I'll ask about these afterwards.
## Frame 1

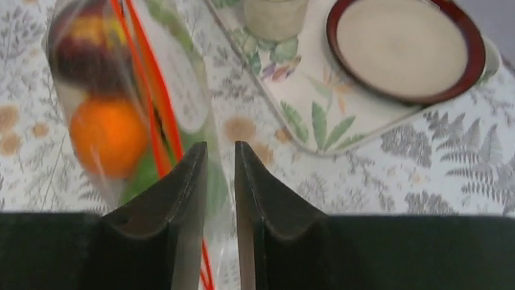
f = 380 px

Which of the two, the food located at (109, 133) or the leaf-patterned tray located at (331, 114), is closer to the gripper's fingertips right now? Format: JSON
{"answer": "food"}
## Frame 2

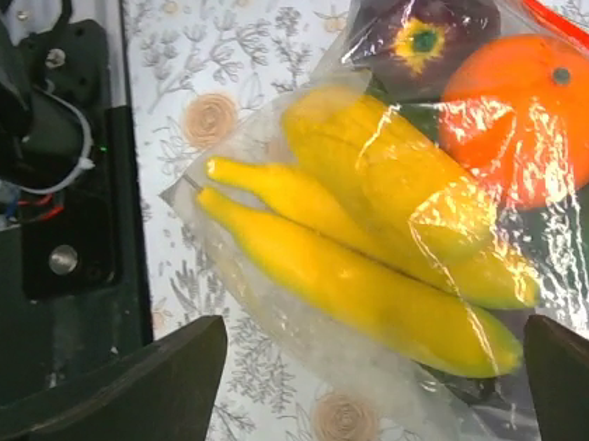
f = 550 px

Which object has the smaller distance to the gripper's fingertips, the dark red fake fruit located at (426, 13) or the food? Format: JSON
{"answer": "food"}
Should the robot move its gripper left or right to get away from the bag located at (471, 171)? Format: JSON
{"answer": "left"}
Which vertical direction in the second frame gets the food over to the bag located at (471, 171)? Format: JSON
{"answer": "up"}
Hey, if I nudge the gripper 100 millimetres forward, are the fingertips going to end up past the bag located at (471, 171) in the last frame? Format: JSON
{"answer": true}
